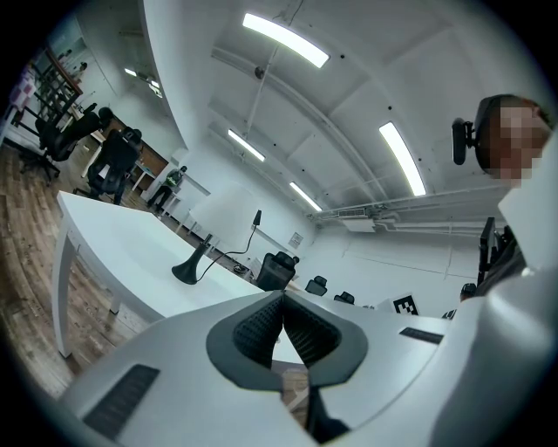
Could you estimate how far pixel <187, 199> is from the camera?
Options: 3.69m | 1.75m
3.69m
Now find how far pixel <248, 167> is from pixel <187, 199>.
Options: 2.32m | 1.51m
2.32m
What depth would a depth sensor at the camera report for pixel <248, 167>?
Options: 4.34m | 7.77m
4.34m
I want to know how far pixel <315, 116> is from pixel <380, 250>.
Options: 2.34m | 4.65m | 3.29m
3.29m
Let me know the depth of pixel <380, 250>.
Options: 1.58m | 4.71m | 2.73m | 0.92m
2.73m
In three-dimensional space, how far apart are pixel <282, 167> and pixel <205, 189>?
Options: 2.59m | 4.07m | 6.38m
2.59m
